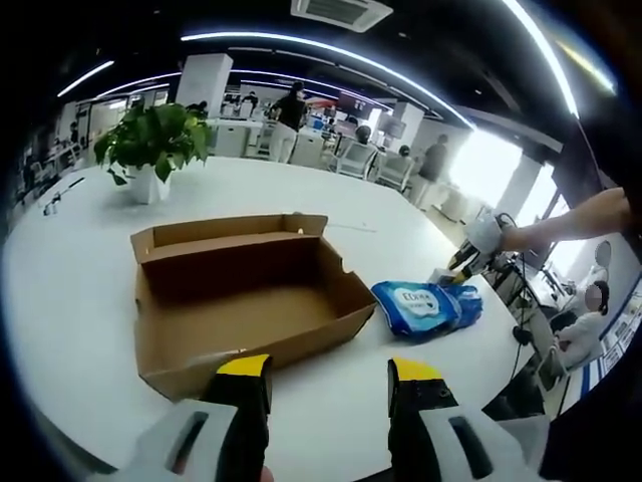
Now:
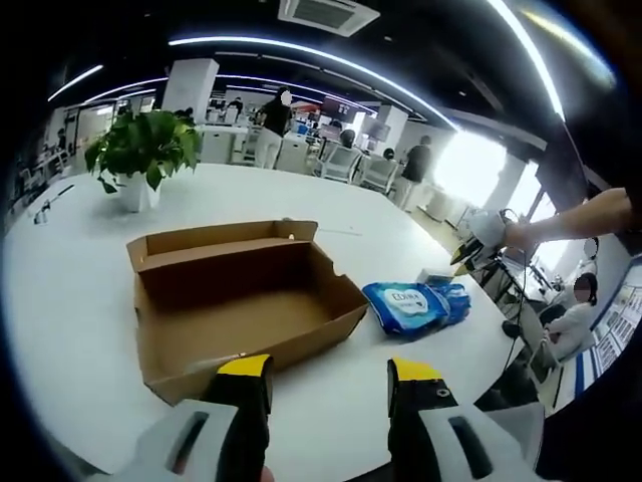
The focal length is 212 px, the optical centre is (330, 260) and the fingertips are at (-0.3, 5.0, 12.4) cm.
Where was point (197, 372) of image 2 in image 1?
[196, 365]
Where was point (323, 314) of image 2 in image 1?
[329, 312]
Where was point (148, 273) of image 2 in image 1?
[152, 265]
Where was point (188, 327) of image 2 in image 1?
[189, 321]
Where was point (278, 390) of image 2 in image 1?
[278, 388]
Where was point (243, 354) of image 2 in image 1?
[243, 350]
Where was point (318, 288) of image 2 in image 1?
[325, 284]
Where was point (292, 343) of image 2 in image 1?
[298, 340]
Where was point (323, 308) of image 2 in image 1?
[329, 305]
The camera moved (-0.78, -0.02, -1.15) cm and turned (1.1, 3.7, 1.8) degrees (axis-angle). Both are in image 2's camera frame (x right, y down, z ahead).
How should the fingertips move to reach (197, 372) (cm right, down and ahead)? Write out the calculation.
Match in image 1: (196, 365)
Lens distortion: too large to triangulate
Estimated depth ≈ 14.4 cm
Right of the camera ≈ -12.1 cm
Down from the camera ≈ 10.1 cm
Offset = (right, down, depth) - fingertips = (-12.1, 10.1, 14.4) - (-0.3, 5.0, 12.4) = (-11.8, 5.1, 2.0) cm
Between the fingers? no
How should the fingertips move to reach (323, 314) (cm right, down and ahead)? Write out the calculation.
Match in image 1: (329, 312)
Lens distortion: small
With the camera's turn undone = (329, 312) rotated by (-1.1, -3.7, -1.8) degrees = (317, 317)
Parallax in x = 317 - 323 = -6 px, too small to triangulate
Estimated depth ≈ 35.5 cm
Right of the camera ≈ -1.2 cm
Down from the camera ≈ 9.4 cm
Offset = (right, down, depth) - fingertips = (-1.2, 9.4, 35.5) - (-0.3, 5.0, 12.4) = (-0.9, 4.4, 23.1) cm
Between the fingers? no
